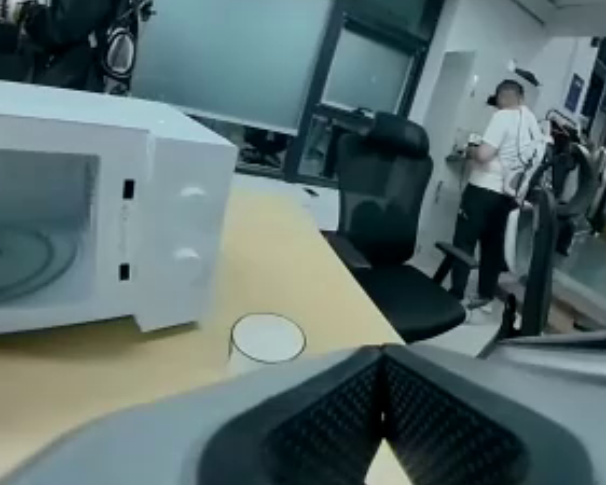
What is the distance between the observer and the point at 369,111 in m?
2.70

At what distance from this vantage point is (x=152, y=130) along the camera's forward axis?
0.32m

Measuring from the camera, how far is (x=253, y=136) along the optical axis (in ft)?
8.54

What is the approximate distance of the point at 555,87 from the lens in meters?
2.66

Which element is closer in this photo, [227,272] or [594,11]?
[227,272]

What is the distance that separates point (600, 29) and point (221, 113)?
3487 mm

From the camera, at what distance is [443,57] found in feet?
7.52

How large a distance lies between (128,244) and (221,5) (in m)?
2.48

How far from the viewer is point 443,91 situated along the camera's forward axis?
7.488 ft

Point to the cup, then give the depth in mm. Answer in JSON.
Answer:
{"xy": [270, 337], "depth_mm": 337}

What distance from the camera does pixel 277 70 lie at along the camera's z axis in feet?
7.80

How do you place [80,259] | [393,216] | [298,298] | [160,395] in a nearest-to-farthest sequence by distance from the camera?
[160,395] → [80,259] → [298,298] → [393,216]

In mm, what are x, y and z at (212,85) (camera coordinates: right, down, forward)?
(-729, -1176, 2324)

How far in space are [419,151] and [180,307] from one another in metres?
1.26

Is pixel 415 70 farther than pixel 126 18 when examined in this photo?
Yes

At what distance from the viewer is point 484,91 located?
81.11 inches

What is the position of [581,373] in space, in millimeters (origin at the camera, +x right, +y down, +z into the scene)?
(95, 51, 88)

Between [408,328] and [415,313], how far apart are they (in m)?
0.10
